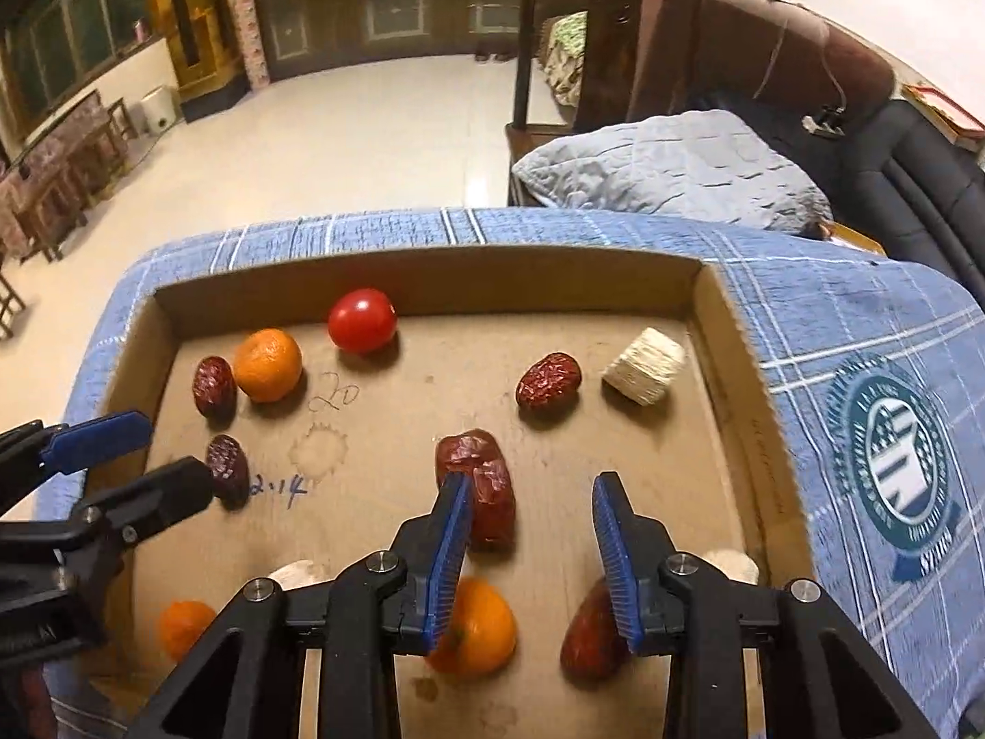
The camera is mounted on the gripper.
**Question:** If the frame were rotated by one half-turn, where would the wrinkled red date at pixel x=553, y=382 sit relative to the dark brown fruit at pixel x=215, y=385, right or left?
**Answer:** left

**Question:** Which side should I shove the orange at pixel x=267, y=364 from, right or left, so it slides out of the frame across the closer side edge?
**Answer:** right

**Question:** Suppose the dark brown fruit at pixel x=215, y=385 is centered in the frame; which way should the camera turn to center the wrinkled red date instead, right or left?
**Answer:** right

